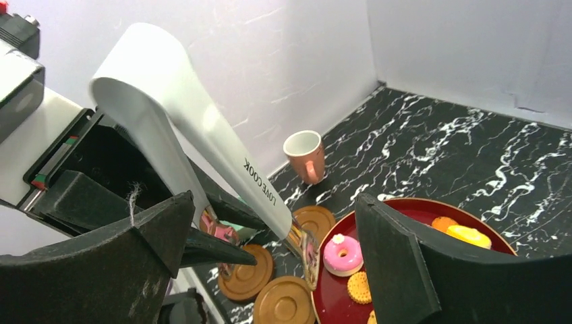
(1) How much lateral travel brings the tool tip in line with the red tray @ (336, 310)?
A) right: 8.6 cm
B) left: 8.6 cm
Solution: A
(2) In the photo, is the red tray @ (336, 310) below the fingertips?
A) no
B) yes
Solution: B
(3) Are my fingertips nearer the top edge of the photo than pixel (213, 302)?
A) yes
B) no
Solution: A
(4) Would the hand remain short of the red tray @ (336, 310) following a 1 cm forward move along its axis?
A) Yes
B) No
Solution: A
